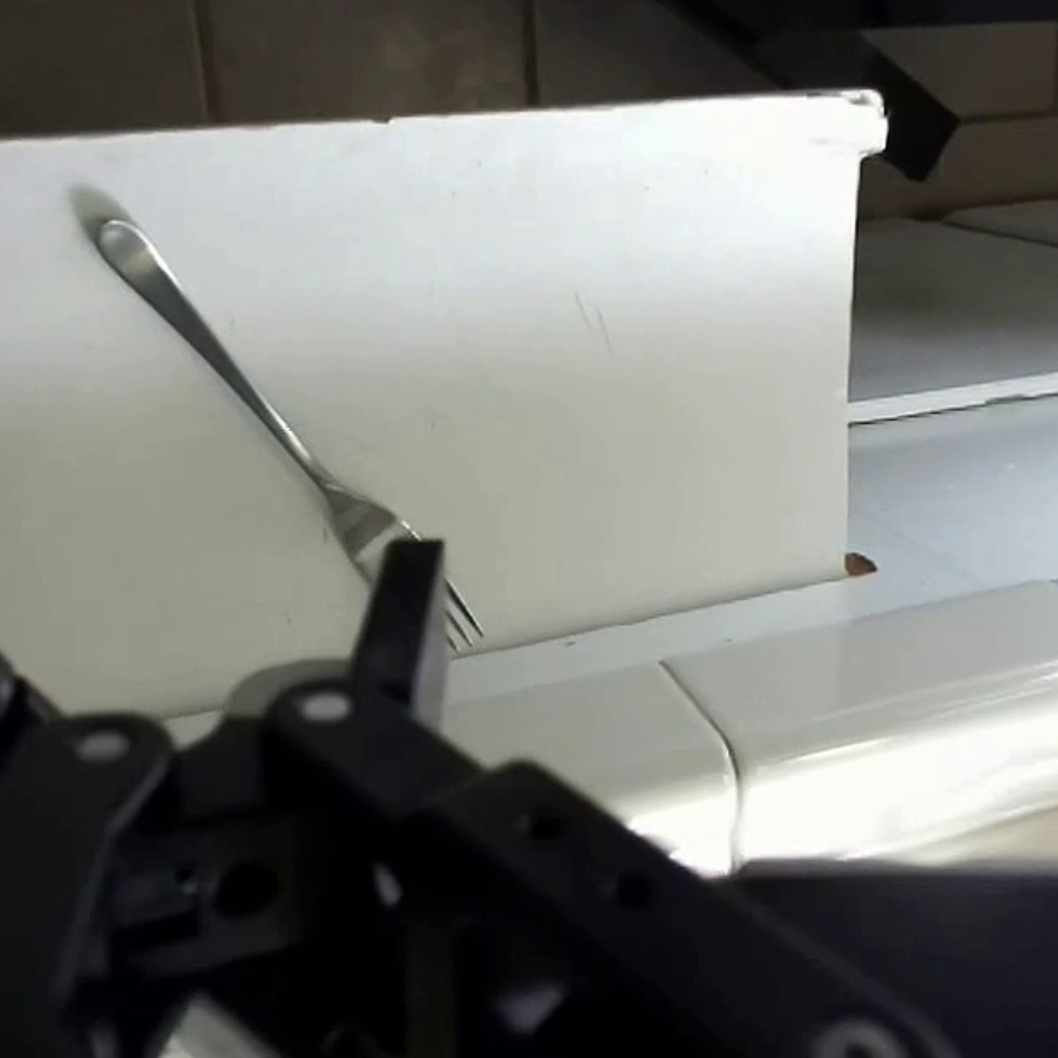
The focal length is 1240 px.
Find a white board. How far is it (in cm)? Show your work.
Location: (524, 294)
Edge pixels: (205, 130), (237, 680)
Span in pixels = √((237 − 205)² + (680 − 130)²) = 551 px
Physical span ≈ 17.9 cm
Depth = focal length × physical span ÷ span in pixels = 1240 × 17.9 ÷ 551 = 40.3 cm
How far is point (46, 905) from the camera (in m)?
0.089
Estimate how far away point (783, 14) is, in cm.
100.4
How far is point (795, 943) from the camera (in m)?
0.077
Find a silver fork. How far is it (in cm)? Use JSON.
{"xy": [149, 278], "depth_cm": 37.2}
